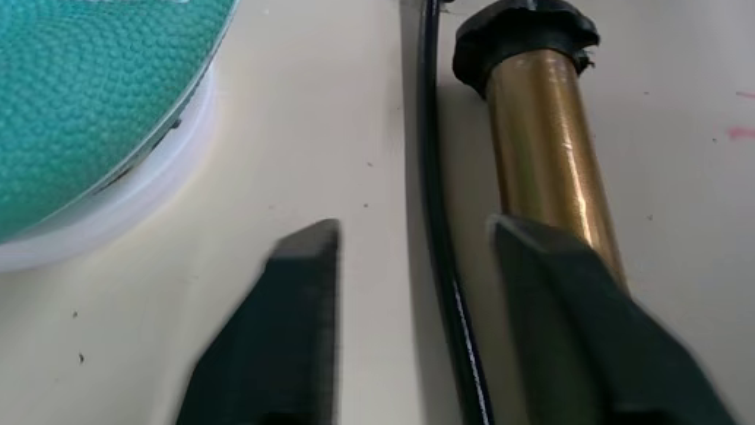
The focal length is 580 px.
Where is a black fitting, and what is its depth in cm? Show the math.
Pixel: (519, 25)
Edges: (455, 57), (594, 23)
Apparent span = sqrt((594 - 455)^2 + (57 - 23)^2) = 143 px
True span ≈ 4.2 cm
Distance from the camera = focal length * true span / apparent span = 580 * 4.2 / 143 = 17.0 cm
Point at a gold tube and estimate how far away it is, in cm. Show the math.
Pixel: (545, 158)
Edges: (499, 186), (596, 163)
Apparent span = sqrt((596 - 499)^2 + (186 - 163)^2) = 100 px
True span ≈ 2.6 cm
Distance from the camera = focal length * true span / apparent span = 580 * 2.6 / 100 = 15.1 cm
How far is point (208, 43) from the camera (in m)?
0.118
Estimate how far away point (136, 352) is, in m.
0.140
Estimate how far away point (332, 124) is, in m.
0.183
